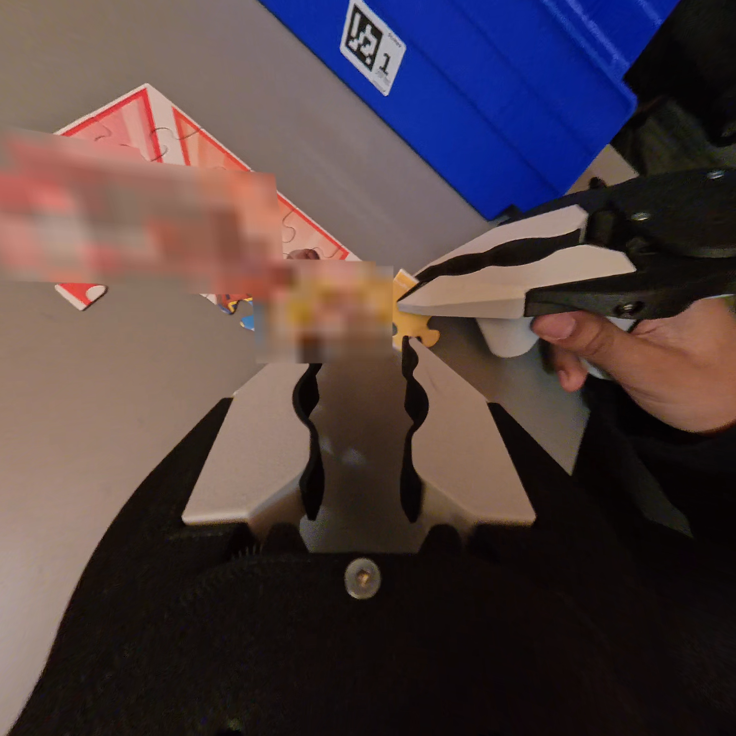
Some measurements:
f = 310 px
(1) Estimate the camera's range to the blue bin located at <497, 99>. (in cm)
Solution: The blue bin located at <497, 99> has a depth from the camera of 17.3 cm.
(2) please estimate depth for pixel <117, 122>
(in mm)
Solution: Pixel <117, 122> has a depth from the camera of 159 mm.
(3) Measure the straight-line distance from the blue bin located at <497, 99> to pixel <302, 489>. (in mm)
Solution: Pixel <302, 489> lies at a distance from the blue bin located at <497, 99> of about 223 mm.
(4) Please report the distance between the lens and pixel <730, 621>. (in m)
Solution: Measured from the camera, pixel <730, 621> is 0.161 m away.
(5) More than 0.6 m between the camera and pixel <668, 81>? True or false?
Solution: True.
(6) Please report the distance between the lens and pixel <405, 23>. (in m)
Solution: Pixel <405, 23> sits 0.170 m from the camera.
